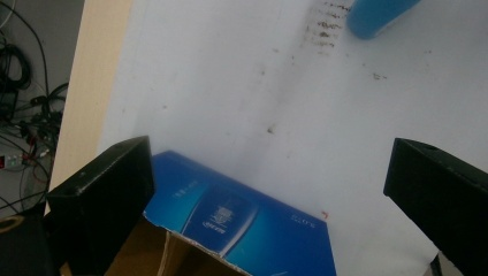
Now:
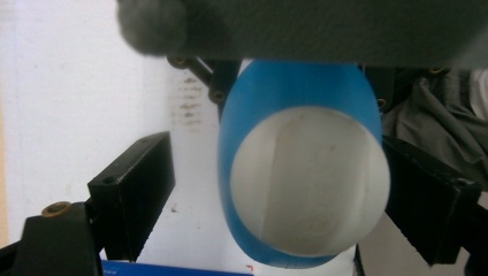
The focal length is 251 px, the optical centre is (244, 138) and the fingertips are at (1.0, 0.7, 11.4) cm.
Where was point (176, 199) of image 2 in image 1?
[277, 120]
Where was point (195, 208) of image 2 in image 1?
[292, 135]
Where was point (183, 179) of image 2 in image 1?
[292, 102]
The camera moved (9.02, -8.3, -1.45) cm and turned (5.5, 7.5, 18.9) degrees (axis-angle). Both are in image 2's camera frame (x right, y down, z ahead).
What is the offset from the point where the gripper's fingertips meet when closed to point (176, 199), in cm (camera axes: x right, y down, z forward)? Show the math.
Same point in image 1: (277, 120)
Lens distortion: small
Corrected for the turn = (277, 120) rotated by (-5.5, -7.5, -18.9) degrees = (241, 140)
Shift in x = 241 − 176 = 65 px
Pixels from centre = 241 − 244 = -3 px
Depth = (focal length × move right − pixels from centre × move ahead) / shift = (251 × 9.02 − (-3) × (-1.45)) / 65 = (2264.02 − 4.35) / 65 = 2259.67 / 65 = 34.8 cm
Right of the camera = (x − centre x) × depth / focal length = (176 − 244) × 34.8 / 251 = -9.4 cm
Down from the camera = (y − centre y) × depth / focal length = (199 − 138) × 34.8 / 251 = 8.5 cm
Offset = (right, down, depth) − fingertips = (-9.4, 8.5, 34.8) − (1.0, 0.7, 11.4) = (-10.4, 7.8, 23.4) cm
Would closing now pinch that exact spot? no
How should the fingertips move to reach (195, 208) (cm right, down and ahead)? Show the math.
Same point in image 1: (292, 135)
Lens distortion: small
Corrected for the turn = (292, 135) rotated by (-5.5, -7.5, -18.9) degrees = (260, 149)
Shift in x = 260 − 195 = 65 px
Pixels from centre = 260 − 244 = 16 px
Depth = (focal length × move right − pixels from centre × move ahead) / shift = (251 × 9.02 − 16 × (-1.45)) / 65 = (2264.02 − (-23.2)) / 65 = 2287.22 / 65 = 35.2 cm
Right of the camera = (x − centre x) × depth / focal length = (195 − 244) × 35.2 / 251 = -6.9 cm
Down from the camera = (y − centre y) × depth / focal length = (208 − 138) × 35.2 / 251 = 9.8 cm
Offset = (right, down, depth) − fingertips = (-6.9, 9.8, 35.2) − (1.0, 0.7, 11.4) = (-7.9, 9.1, 23.8) cm
Would closing now pinch that exact spot? no
